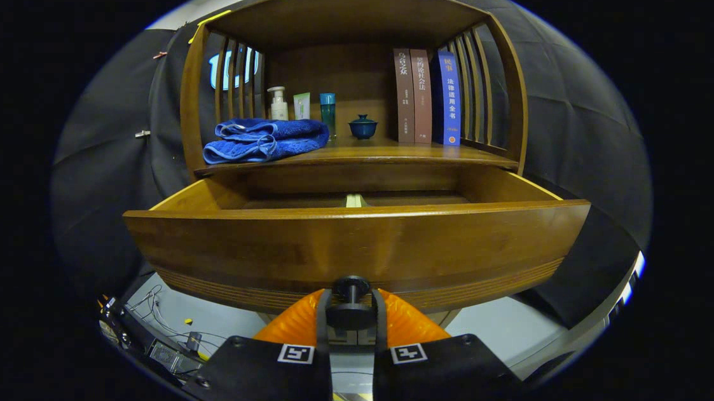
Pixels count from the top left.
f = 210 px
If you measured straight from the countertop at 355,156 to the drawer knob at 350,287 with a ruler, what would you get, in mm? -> 198 millimeters
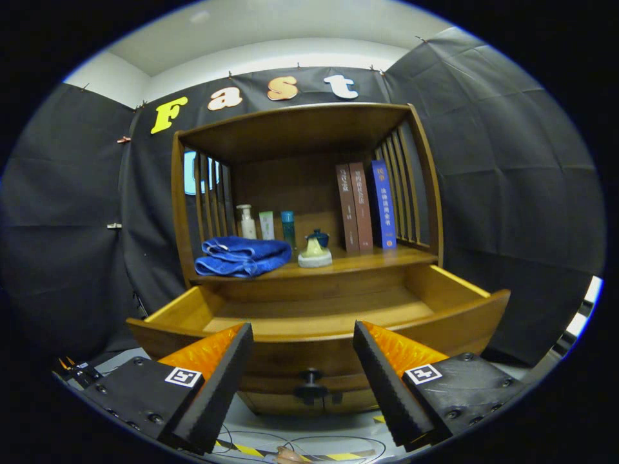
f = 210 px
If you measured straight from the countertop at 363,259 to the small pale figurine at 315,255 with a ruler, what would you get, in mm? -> 110 millimeters
